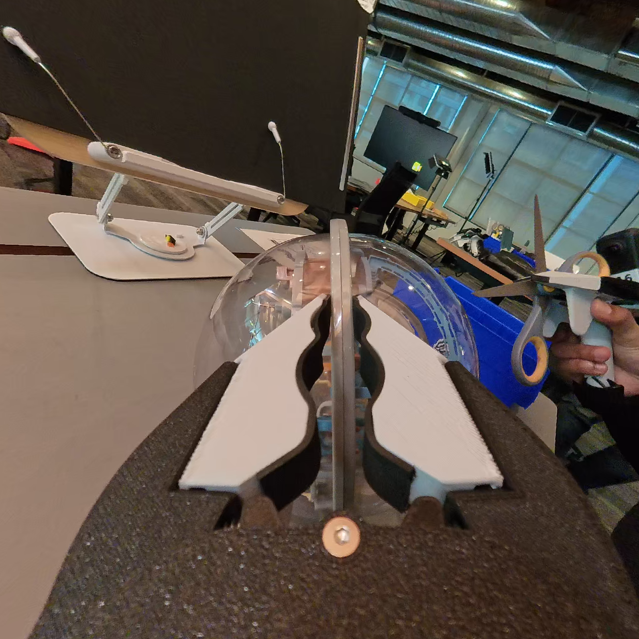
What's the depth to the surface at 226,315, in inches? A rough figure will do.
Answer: about 7 inches
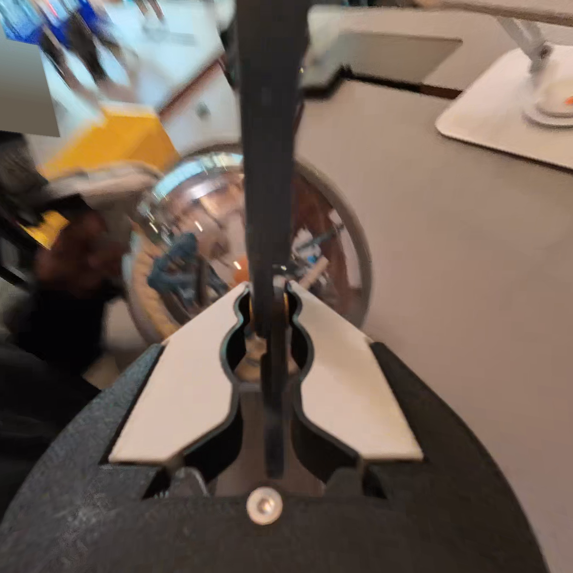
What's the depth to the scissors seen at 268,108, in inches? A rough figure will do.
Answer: about 3 inches
